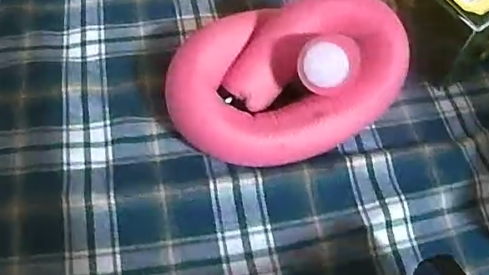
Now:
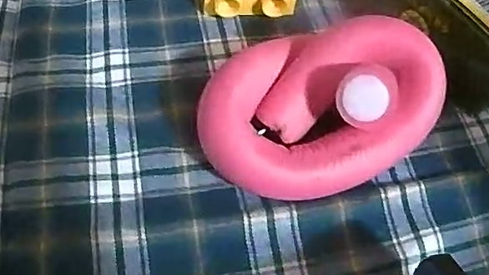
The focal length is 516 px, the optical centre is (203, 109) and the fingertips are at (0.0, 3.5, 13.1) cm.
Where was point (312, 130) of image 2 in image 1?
[277, 99]
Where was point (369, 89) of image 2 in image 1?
[329, 56]
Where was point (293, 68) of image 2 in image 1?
[258, 39]
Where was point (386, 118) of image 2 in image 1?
[347, 84]
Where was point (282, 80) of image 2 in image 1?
[248, 50]
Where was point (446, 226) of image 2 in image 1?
[413, 195]
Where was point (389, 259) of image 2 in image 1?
[353, 226]
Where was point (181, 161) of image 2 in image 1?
[151, 130]
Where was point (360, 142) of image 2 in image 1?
[323, 109]
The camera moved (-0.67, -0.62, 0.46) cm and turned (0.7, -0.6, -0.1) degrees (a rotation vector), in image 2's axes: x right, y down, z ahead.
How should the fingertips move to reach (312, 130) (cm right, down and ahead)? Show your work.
Same point in image 1: (277, 99)
Lens distortion: small
Without the rotation = (277, 99) rotated by (-0.7, 0.6, 0.1) degrees = (283, 105)
Shift in x = 283 - 312 = -29 px
Pixels from centre = 283 - 203 = 80 px
Depth = (focal length * move right - pixels from centre * move ahead) / shift = (516 * (-0.67) - 80 * 0.46) / (-29) = (-345.72 - 36.8) / (-29) = -382.52 / (-29) = 13.2 cm
Right of the camera = (x - centre x) * depth / focal length = (312 - 203) * 13.2 / 516 = 2.8 cm
Down from the camera = (y - centre y) * depth / focal length = (130 - 109) * 13.2 / 516 = 0.5 cm
From the fingertips = (right, down, depth) - fingertips = (2.8, 0.5, 13.2) - (0.0, 3.5, 13.1) = (2.8, -3.0, 0.1) cm
Would closing now pinch that exact spot? no
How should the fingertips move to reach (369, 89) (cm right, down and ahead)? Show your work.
Same point in image 1: (329, 56)
Lens distortion: too large to triangulate
Estimated depth: about 11.1 cm
Right of the camera = (x - centre x) * depth / focal length = (369 - 203) * 11.1 / 516 = 3.6 cm
Down from the camera = (y - centre y) * depth / focal length = (89 - 109) * 11.1 / 516 = -0.4 cm
From the fingertips = (right, down, depth) - fingertips = (3.6, -0.4, 11.1) - (0.0, 3.5, 13.1) = (3.6, -3.9, -2.0) cm
Would closing now pinch that exact spot? no
